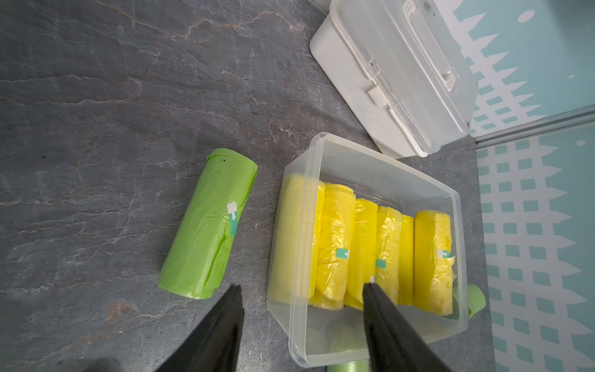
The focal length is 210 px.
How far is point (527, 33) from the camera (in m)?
0.395
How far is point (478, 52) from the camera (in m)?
0.445
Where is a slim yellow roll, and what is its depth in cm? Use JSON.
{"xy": [362, 256], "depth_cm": 27.1}
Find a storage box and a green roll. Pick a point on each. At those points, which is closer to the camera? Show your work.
Storage box: pixel (337, 152), depth ≈ 24.0 cm
Green roll: pixel (193, 270), depth ≈ 17.1 cm
Comparison: 17.1 < 24.0
Answer: green roll
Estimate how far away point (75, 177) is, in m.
0.175
